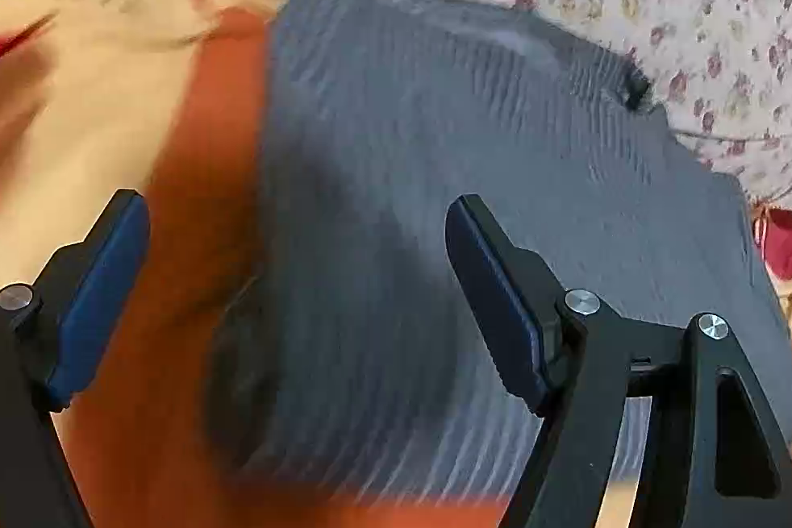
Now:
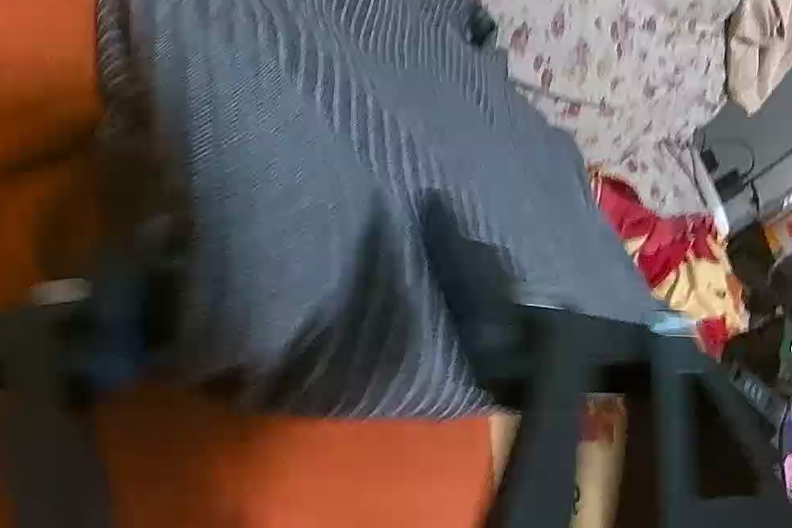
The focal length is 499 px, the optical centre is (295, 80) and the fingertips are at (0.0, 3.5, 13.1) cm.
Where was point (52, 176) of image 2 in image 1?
[224, 311]
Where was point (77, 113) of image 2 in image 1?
[249, 251]
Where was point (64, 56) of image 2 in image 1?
[238, 200]
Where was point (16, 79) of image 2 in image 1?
[195, 224]
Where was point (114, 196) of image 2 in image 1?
[263, 314]
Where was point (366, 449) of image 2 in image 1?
out of view
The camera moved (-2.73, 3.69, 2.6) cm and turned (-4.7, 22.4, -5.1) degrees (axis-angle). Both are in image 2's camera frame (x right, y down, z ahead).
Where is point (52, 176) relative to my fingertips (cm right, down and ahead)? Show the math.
Same point in image 1: (224, 311)
Lens distortion: too large to triangulate
Depth by eye ≈ 12.0 cm
Right of the camera ≈ -6.5 cm
Down from the camera ≈ 2.6 cm
From the fingertips = (right, down, depth) − fingertips = (-6.5, 2.6, 12.0) − (0.0, 3.5, 13.1) = (-6.5, -0.9, -1.1) cm
Between the fingers? no
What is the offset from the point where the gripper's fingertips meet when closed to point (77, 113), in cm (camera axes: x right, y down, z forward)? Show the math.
Same point in image 1: (249, 251)
Lens distortion: too large to triangulate
Depth by eye ≈ 14.1 cm
Right of the camera ≈ -6.6 cm
Down from the camera ≈ 1.0 cm
From the fingertips = (right, down, depth) − fingertips = (-6.6, 1.0, 14.1) − (0.0, 3.5, 13.1) = (-6.6, -2.5, 1.0) cm
Between the fingers? no
